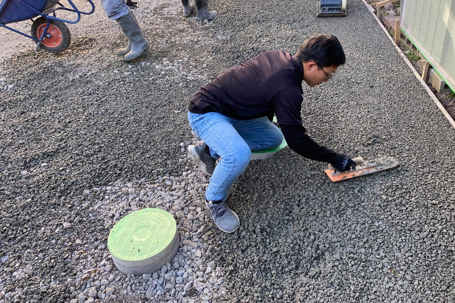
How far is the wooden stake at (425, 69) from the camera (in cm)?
350.0
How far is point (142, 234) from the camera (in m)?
1.965
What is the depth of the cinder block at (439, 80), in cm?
337.3
